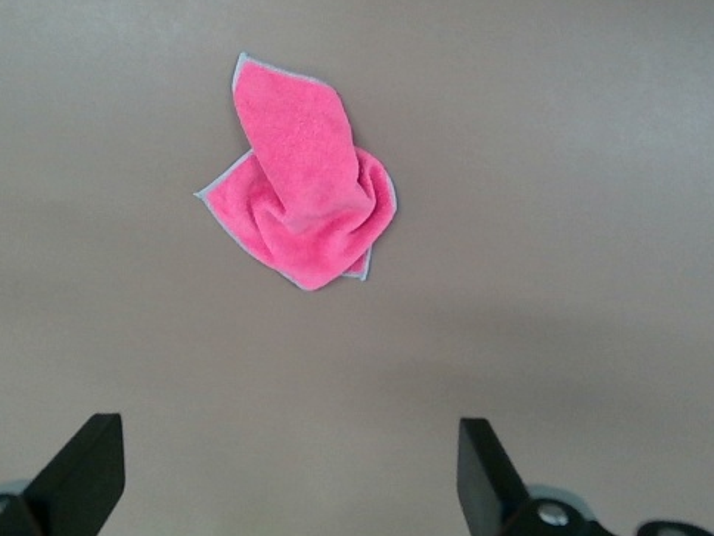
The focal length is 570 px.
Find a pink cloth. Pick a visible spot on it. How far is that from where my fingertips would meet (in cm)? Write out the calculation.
Where the fingertips would meet: pixel (296, 428), depth ~ 16.4 cm
Pink cloth: pixel (306, 200), depth ~ 56.8 cm
Ahead = object depth - fingertip depth = 56.8 - 16.4 = 40.4 cm
Right of the fingertips ~ -1.7 cm
Down from the fingertips ~ -8.0 cm
Total distance = sqrt(ahead**2 + right**2 + down**2) = sqrt(40.4**2 + (-1.7)**2 + (-8.0)**2) = 41.2 cm
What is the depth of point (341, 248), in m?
0.592
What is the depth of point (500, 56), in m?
0.573
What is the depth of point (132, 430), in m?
0.644
